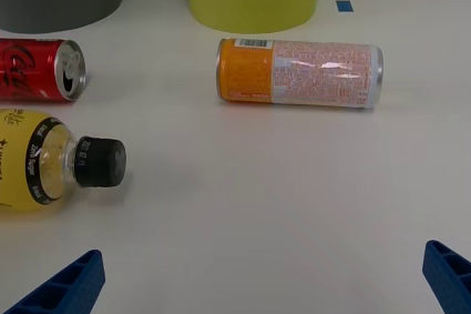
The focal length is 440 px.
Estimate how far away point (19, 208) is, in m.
0.265
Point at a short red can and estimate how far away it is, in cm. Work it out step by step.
Pixel: (22, 70)
Endpoints: (43, 40), (43, 101)
Span in pixels = 101 - 40 = 61 px
Actual span ~ 5.2 cm
Distance from the camera = focal length * actual span / span in pixels = 440 * 5.2 / 61 = 37.5 cm
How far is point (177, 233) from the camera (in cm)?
27.0
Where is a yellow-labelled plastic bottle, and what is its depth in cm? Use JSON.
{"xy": [36, 159], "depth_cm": 25.2}
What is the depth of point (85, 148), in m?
0.263
